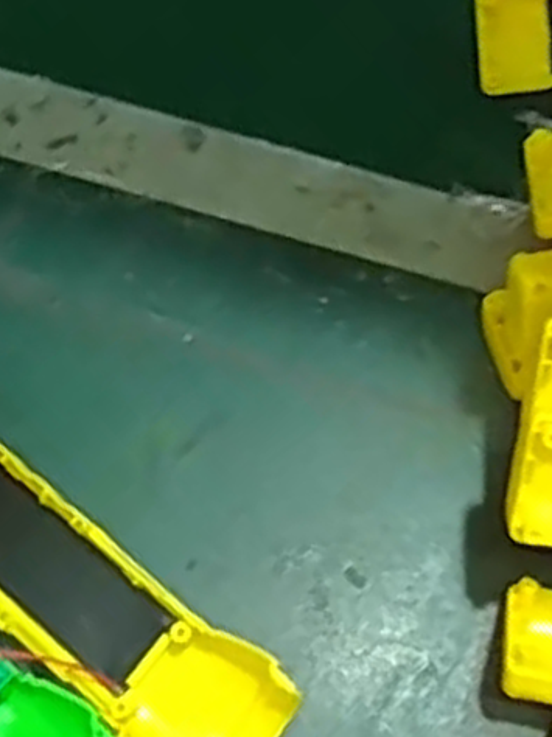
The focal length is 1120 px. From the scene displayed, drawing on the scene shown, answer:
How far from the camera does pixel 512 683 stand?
1.136 feet

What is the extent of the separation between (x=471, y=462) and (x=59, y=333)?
159 mm

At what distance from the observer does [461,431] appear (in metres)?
0.406

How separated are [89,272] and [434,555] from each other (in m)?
0.167

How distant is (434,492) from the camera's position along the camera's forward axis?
39.6 cm

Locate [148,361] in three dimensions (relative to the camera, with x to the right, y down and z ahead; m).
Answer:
(-0.047, -0.003, 0.417)

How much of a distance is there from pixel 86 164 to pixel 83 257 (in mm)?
44

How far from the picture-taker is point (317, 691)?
370 millimetres

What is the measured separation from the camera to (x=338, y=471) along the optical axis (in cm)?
40.0

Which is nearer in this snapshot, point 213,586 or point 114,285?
point 213,586

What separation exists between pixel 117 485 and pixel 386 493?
0.095m

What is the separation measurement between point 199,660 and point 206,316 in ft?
0.425

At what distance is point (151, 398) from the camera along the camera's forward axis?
16.19 inches

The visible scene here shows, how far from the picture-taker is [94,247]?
17.18 inches

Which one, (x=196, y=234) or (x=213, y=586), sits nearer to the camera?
(x=213, y=586)

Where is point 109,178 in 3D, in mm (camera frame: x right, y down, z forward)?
(-67, -77, 449)

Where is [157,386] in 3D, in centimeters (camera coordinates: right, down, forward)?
(-4.3, 0.6, 41.4)

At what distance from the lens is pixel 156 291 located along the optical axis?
16.93 inches

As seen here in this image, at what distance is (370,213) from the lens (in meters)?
0.444

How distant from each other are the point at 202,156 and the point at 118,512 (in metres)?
0.151
